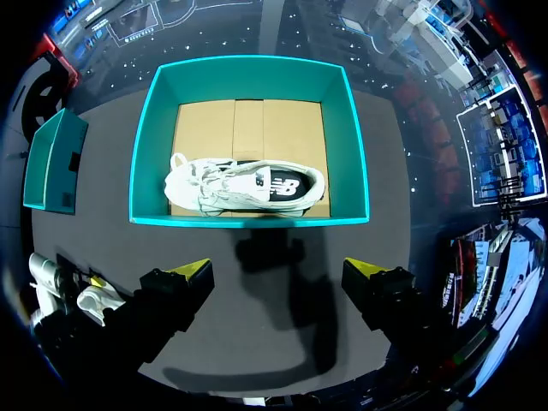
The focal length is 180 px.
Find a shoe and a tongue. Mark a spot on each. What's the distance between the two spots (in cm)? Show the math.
Shoe: at (206, 186), depth ~ 26.6 cm
Tongue: at (253, 183), depth ~ 27.0 cm
Difference in the image plane ~ 7.4 cm
Depth difference = 27.0 - 26.6 = 0.4 cm
Straight-line distance = sqrt(difference in the image plane**2 + depth difference**2) = sqrt(7.4**2 + 0.4**2) = 7.4 cm
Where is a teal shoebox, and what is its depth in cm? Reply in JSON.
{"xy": [225, 77], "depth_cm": 30.2}
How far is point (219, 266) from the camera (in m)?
0.35
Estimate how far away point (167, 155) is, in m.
0.33
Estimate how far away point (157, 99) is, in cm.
25.4
